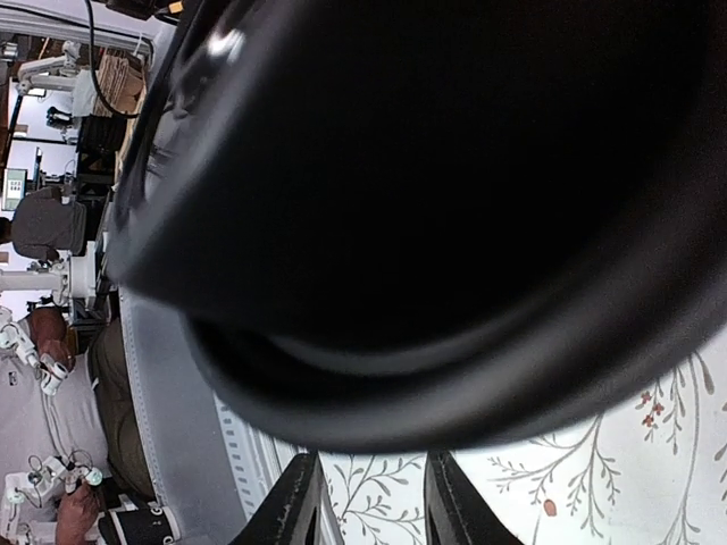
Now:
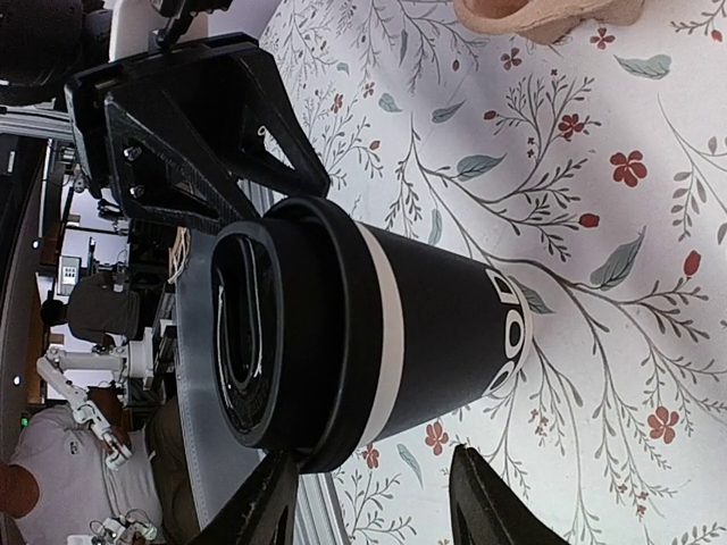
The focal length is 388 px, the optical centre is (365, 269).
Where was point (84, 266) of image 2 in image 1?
[30, 178]
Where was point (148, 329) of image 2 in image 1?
[90, 244]
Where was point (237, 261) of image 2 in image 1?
moved
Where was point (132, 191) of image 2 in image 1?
moved
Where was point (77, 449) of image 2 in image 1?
[16, 379]
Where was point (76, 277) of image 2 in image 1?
[22, 191]
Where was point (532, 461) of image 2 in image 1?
[631, 457]
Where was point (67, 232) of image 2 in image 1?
[13, 143]
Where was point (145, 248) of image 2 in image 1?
[95, 157]
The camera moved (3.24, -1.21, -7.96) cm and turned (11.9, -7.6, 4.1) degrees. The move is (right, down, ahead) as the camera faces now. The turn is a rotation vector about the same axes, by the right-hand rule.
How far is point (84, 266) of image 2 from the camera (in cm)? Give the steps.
Match in image 1: (30, 178)
Lens distortion: too large to triangulate
Depth by eye ~ 287.5 cm
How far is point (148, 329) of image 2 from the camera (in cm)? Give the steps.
Match in image 1: (90, 244)
Lens distortion: too large to triangulate
Depth by eye ~ 97.3 cm
